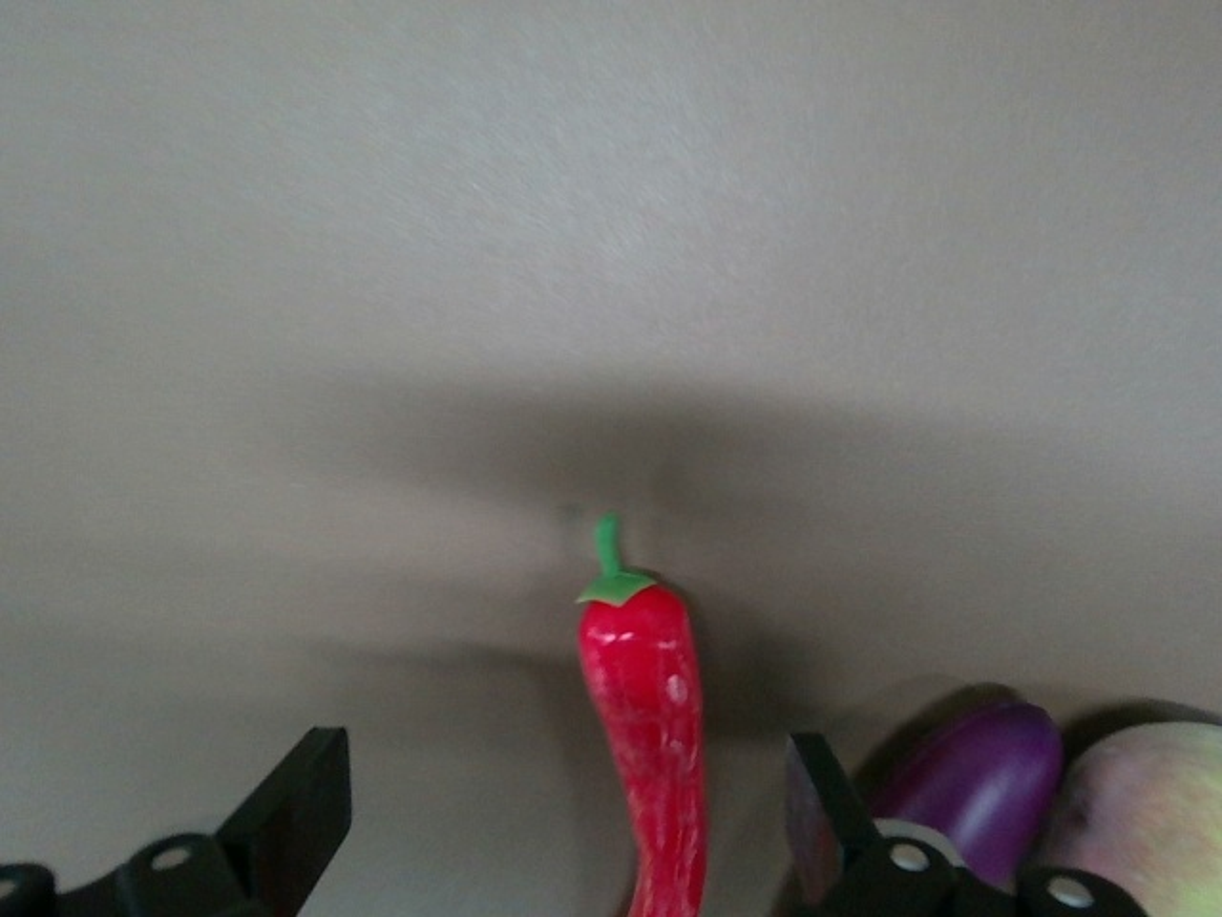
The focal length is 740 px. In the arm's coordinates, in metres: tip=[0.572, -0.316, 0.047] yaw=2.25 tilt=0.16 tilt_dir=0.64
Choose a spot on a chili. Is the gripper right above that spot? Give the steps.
Chili: pixel (646, 736)
Going straight down, the gripper lands at: (580, 649)
Offset right in the image: about 0.018 m
Offset up in the image: about -0.024 m
Image right, in the arm's axes = (cos(yaw), sin(yaw)) = (cos(2.25), sin(2.25)) = (-0.628, 0.778)
Image up, in the arm's axes = (-sin(yaw), cos(yaw)) = (-0.778, -0.628)
Move = offset right * image right + offset up * image up = 0.018 * (-0.628, 0.778) + (-0.024) * (-0.778, -0.628) = (0.007, 0.029) m
New position = tip + move = (0.572, -0.316) + (0.007, 0.029) = (0.579, -0.287) m
Distance to move = sqrt(0.007^2 + 0.029^2) = 0.030 m
Lined up (within 0.02 m)? 0.030 >= 0.02, so no
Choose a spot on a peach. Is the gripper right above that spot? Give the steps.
Peach: pixel (1146, 810)
Going straight down, the gripper lands at: (580, 649)
Offset right in the image: about 0.143 m
Offset up in the image: about -0.032 m
Image right, in the arm's axes = (cos(yaw), sin(yaw)) = (cos(2.25), sin(2.25)) = (-0.628, 0.778)
Image up, in the arm's axes = (-sin(yaw), cos(yaw)) = (-0.778, -0.628)
Move = offset right * image right + offset up * image up = 0.143 * (-0.628, 0.778) + (-0.032) * (-0.778, -0.628) = (-0.065, 0.131) m
New position = tip + move = (0.572, -0.316) + (-0.065, 0.131) = (0.507, -0.185) m
Distance to move = sqrt((-0.065)^2 + 0.131^2) = 0.146 m
Lined up (within 0.02 m)? 0.146 >= 0.02, so no
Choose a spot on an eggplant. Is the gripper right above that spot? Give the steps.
Eggplant: pixel (976, 776)
Going straight down, the gripper lands at: (580, 649)
Offset right in the image: about 0.109 m
Offset up in the image: about -0.034 m
Image right, in the arm's axes = (cos(yaw), sin(yaw)) = (cos(2.25), sin(2.25)) = (-0.628, 0.778)
Image up, in the arm's axes = (-sin(yaw), cos(yaw)) = (-0.778, -0.628)
Move = offset right * image right + offset up * image up = 0.109 * (-0.628, 0.778) + (-0.034) * (-0.778, -0.628) = (-0.042, 0.106) m
New position = tip + move = (0.572, -0.316) + (-0.042, 0.106) = (0.530, -0.210) m
Distance to move = sqrt((-0.042)^2 + 0.106^2) = 0.114 m
Lined up (within 0.02 m)? 0.114 >= 0.02, so no
